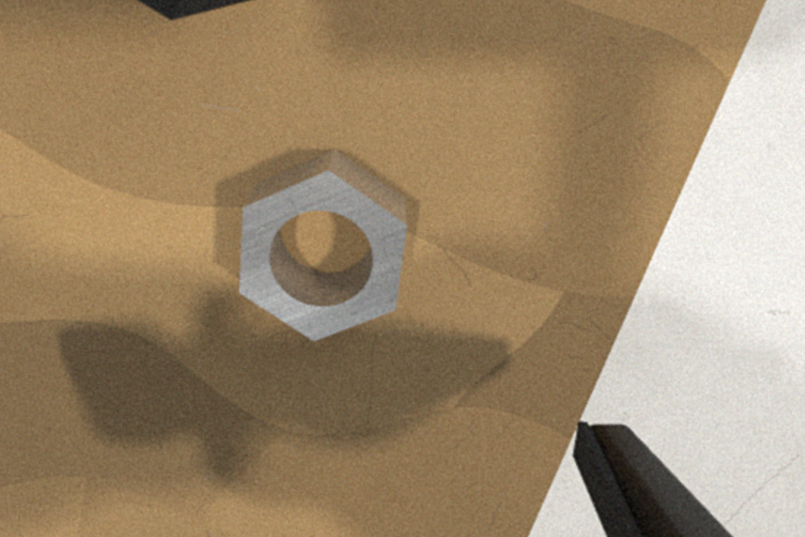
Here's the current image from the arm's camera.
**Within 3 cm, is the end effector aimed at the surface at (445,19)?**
no

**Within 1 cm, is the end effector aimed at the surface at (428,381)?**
no

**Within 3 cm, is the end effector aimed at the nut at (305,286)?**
yes

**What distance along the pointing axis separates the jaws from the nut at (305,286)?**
Roughly 0.8 in ahead of the tips.

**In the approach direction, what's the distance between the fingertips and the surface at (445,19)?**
About 1.2 in.

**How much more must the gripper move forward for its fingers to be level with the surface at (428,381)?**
1.0 in ahead.

